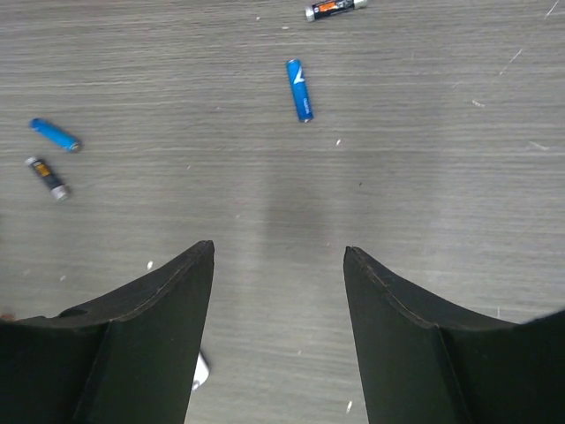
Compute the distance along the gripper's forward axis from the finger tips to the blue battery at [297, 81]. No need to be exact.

Measured along the approach axis, the fingertips are short of the blue battery at [297, 81] by 14 centimeters.

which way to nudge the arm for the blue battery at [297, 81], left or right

Compared with the jaws, the blue battery at [297, 81] is off to the right.

